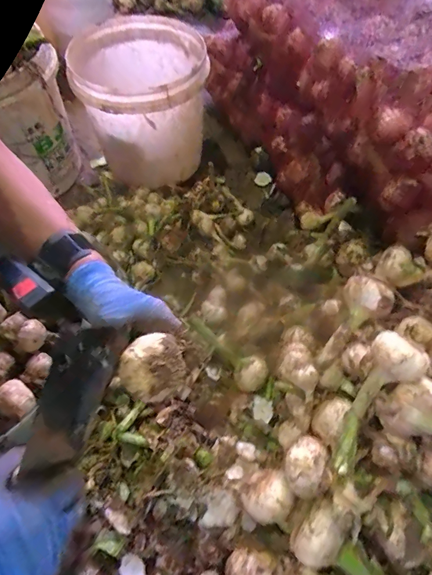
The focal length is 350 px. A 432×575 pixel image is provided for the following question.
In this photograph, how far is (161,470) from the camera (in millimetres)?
437

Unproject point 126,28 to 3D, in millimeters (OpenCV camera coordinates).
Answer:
(-180, -521, 709)

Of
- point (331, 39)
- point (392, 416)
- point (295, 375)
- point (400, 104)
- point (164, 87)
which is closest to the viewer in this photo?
point (392, 416)

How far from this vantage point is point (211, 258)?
2.109ft

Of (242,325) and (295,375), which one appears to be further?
(242,325)

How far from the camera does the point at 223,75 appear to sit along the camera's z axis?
0.828 meters

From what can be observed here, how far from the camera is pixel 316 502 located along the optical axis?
15.24 inches

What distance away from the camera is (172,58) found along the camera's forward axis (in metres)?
0.744

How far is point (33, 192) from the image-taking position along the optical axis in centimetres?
36.2

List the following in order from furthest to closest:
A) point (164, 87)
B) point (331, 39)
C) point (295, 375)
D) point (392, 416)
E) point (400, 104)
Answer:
point (164, 87), point (331, 39), point (400, 104), point (295, 375), point (392, 416)

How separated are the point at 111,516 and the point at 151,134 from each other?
608 mm

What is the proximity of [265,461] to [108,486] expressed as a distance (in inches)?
8.08

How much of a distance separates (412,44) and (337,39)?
0.342 ft

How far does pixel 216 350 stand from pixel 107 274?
0.227m

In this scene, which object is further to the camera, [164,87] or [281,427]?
[164,87]

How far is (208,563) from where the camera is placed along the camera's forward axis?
41.8 cm

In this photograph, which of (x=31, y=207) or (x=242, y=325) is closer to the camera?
(x=31, y=207)

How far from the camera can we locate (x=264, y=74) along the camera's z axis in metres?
0.729

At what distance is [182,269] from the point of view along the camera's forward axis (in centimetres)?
63.6

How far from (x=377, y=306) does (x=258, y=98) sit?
56.4 centimetres

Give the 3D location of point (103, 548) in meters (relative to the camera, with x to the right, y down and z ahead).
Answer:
(-0.135, 0.312, 0.423)

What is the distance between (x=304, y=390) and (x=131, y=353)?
0.222 meters

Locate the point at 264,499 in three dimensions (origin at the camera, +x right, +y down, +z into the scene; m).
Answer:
(0.053, 0.234, 0.389)
